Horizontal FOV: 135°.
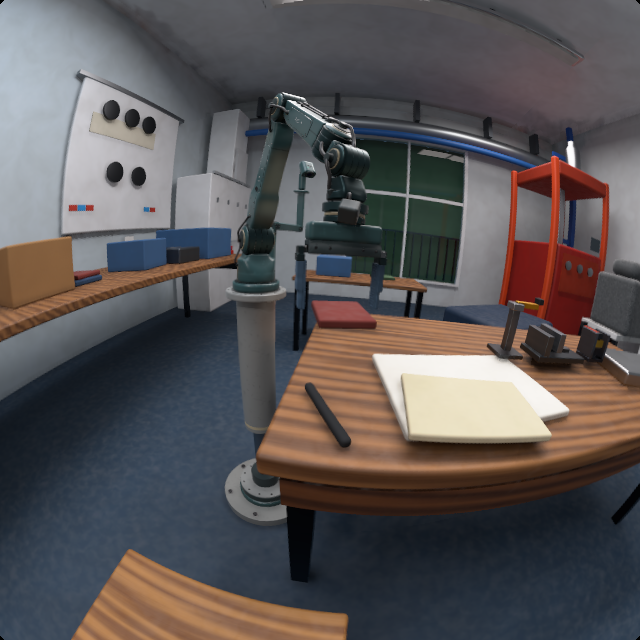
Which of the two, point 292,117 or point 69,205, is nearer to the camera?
point 292,117

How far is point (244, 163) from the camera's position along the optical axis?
3960mm

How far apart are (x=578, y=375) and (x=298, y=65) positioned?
487.6cm

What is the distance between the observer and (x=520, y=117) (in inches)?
118.84

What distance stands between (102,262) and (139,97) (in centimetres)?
203.8

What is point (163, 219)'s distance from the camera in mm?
3092

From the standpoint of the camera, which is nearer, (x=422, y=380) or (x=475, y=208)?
(x=422, y=380)

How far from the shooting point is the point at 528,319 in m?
1.869

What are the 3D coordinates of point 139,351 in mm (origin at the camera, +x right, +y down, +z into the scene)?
(-1779, 311, 2253)

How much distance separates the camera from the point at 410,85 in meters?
3.155

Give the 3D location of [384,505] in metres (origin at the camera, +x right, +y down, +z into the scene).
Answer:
(0.112, 0.322, 0.386)

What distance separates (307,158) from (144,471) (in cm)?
506.5

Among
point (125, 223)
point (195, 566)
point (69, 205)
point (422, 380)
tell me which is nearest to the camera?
point (422, 380)

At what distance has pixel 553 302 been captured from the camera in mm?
2576

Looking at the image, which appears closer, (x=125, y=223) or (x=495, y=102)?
(x=125, y=223)

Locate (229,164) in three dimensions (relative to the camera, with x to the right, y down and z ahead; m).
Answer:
(-1.449, -2.489, 3.684)

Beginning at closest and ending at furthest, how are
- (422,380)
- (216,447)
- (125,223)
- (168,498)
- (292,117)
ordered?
(292,117), (422,380), (168,498), (216,447), (125,223)

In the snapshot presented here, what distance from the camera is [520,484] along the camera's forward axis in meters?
0.347

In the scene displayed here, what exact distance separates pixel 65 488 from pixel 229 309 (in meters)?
3.253

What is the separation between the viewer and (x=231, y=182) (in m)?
3.661

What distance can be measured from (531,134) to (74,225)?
7520mm

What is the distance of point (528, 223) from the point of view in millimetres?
4101

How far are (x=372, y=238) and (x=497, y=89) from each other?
193.90 inches
